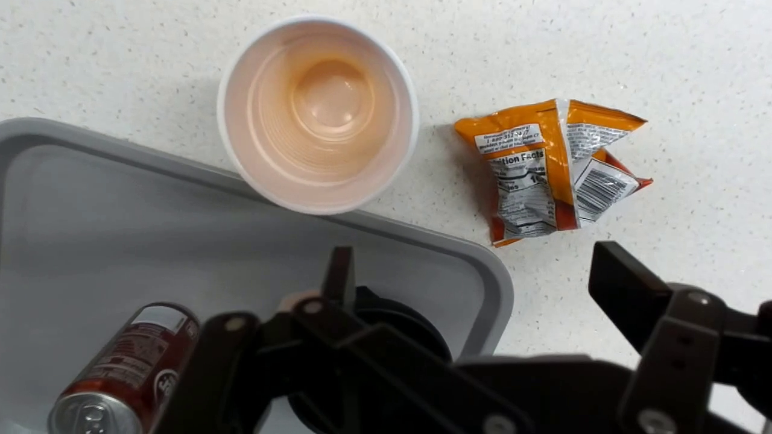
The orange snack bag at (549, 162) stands 63 mm high.
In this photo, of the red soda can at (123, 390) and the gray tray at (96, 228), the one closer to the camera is the red soda can.
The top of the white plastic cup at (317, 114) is 117 mm above the work surface.
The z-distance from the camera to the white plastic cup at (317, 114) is 317 mm.
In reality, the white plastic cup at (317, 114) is 89 mm wide.
